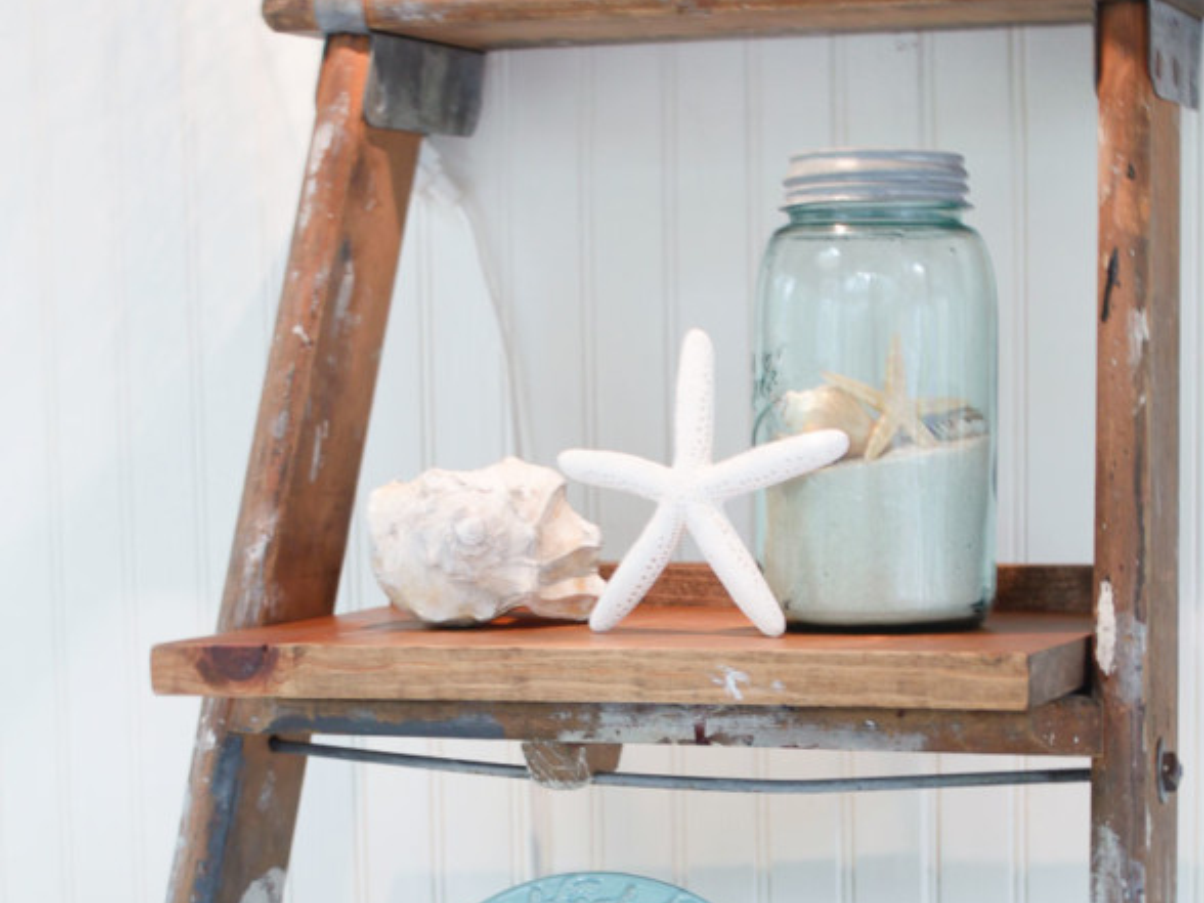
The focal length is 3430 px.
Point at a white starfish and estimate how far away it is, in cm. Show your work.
Location: (697, 494)
Opposite edges: (613, 627), (711, 340)
Span in the image = sqrt((711 - 613)^2 + (627 - 340)^2) = 303 px
Physical span: about 12.1 cm
Depth = focal length * physical span / span in the image = 3430 * 12.1 / 303 = 137.0 cm
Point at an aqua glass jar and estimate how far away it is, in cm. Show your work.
Location: (879, 383)
Opposite edges: (875, 152), (887, 623)
Span in the image = sqrt((887 - 875)^2 + (623 - 152)^2) = 471 px
Physical span: about 18.7 cm
Depth = focal length * physical span / span in the image = 3430 * 18.7 / 471 = 136.2 cm
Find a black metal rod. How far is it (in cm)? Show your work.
Location: (666, 785)
Opposite edges: (269, 740), (1086, 779)
Span in the image = sqrt((1086 - 269)^2 + (779 - 740)^2) = 818 px
Physical span: about 33.3 cm
Depth = focal length * physical span / span in the image = 3430 * 33.3 / 818 = 139.6 cm
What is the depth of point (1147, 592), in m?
1.333
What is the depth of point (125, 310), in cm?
170.5
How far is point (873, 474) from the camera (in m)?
1.345
